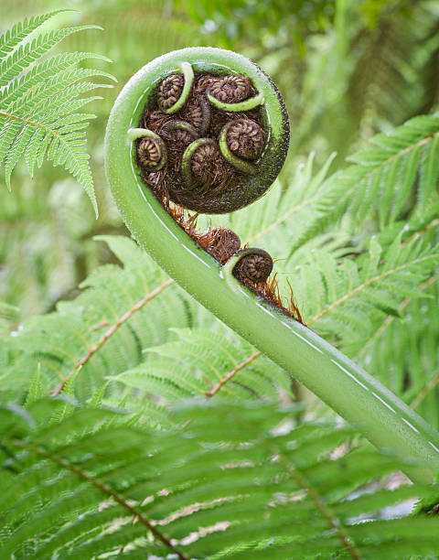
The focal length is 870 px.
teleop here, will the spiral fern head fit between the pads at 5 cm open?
No.
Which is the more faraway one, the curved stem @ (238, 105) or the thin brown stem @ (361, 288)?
The thin brown stem.
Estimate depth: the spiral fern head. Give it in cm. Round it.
41 cm.
